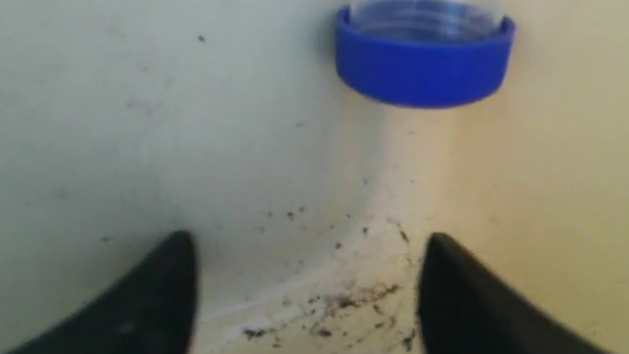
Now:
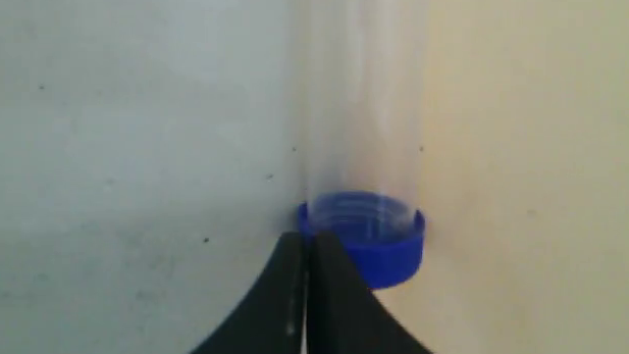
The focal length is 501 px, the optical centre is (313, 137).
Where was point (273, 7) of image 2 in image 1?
out of view
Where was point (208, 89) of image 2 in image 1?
out of view
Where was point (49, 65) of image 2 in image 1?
out of view
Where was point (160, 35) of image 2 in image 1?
out of view
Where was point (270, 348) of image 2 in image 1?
on the gripper
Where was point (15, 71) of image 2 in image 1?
out of view
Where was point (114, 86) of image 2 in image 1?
out of view
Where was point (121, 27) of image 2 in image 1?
out of view
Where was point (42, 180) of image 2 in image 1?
out of view
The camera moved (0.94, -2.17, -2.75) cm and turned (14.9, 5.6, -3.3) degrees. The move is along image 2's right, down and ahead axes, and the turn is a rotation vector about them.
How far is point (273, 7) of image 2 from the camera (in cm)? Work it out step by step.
Match in image 1: out of view, so can't triangulate
Estimated depth ≈ 11.9 cm
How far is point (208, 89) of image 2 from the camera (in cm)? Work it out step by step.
Match in image 1: out of view, so can't triangulate
Estimated depth ≈ 11.8 cm
